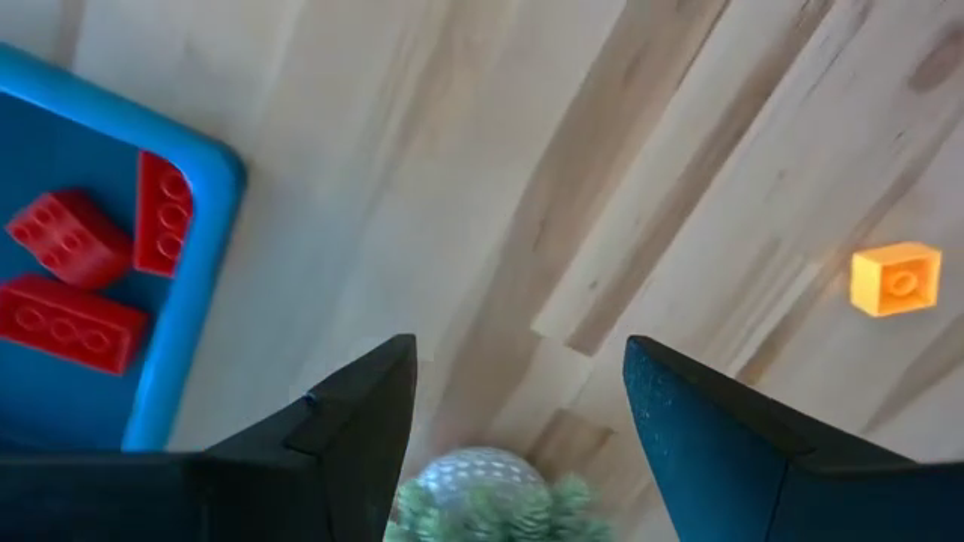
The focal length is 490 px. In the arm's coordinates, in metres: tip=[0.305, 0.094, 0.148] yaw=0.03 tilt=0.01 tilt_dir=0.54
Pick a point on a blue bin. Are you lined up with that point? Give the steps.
Blue bin: at (71, 107)
Going straight down, the gripper lands at: (503, 208)
Gap right in the image: about -0.163 m
Gap up in the image: about 0.054 m
Image right, in the arm's axes = (cos(yaw), sin(yaw)) = (cos(0.03), sin(0.03)) = (1.000, 0.030)
Image up, in the arm's axes = (-sin(yaw), cos(yaw)) = (-0.030, 1.000)
Move = gap right * image right + gap up * image up = -0.163 * (1.000, 0.030) + 0.054 * (-0.030, 1.000) = (-0.165, 0.049) m
New position = tip + move = (0.305, 0.094) + (-0.165, 0.049) = (0.140, 0.143) m
Distance to move = sqrt((-0.165)^2 + 0.049^2) = 0.172 m
Lined up (within 0.02 m)? 0.172 >= 0.02, so no
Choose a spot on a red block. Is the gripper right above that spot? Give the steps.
Red block: at (57, 321)
Going straight down, the gripper lands at: (503, 208)
Gap right in the image: about -0.236 m
Gap up in the image: about -0.052 m
Image right, in the arm's axes = (cos(yaw), sin(yaw)) = (cos(0.03), sin(0.03)) = (1.000, 0.030)
Image up, in the arm's axes = (-sin(yaw), cos(yaw)) = (-0.030, 1.000)
Move = gap right * image right + gap up * image up = -0.236 * (1.000, 0.030) + (-0.052) * (-0.030, 1.000) = (-0.234, -0.059) m
New position = tip + move = (0.305, 0.094) + (-0.234, -0.059) = (0.071, 0.035) m
Distance to move = sqrt((-0.234)^2 + (-0.059)^2) = 0.241 m
Lined up (within 0.02 m)? 0.241 >= 0.02, so no
